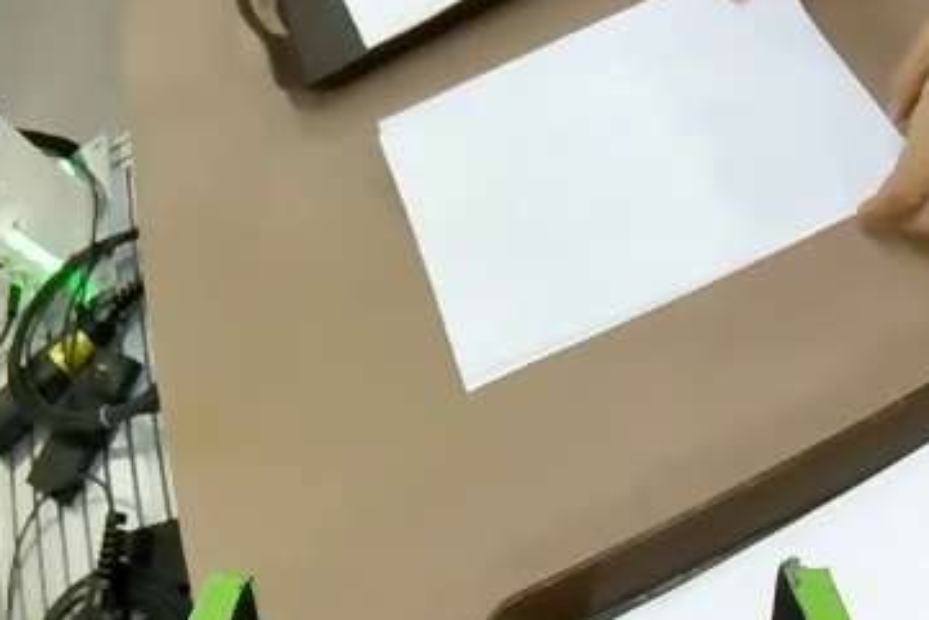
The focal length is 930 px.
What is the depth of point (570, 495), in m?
0.467
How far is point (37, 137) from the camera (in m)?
0.950
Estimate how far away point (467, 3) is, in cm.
66.6
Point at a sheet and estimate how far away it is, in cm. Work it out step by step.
Location: (688, 137)
Edges: (422, 258), (843, 66)
Size in the image = sqrt((843 - 422)^2 + (258 - 66)^2) = 463 px
Physical size ≈ 29.4 cm
Distance = focal length * physical size / size in the image = 930 * 29.4 / 463 = 59.1 cm
